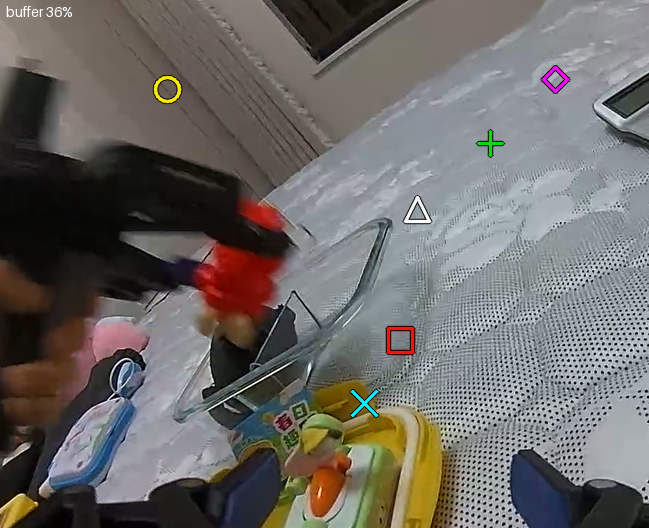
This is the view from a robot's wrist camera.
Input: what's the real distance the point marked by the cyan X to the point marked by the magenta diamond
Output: 501 millimetres
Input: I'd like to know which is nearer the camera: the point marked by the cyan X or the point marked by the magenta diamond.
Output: The point marked by the cyan X
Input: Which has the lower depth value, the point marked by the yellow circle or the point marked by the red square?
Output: The point marked by the red square
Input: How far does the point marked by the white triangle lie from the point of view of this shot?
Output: 513 millimetres
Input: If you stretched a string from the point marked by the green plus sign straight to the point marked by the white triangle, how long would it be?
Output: 119 millimetres
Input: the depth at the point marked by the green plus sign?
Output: 536 millimetres
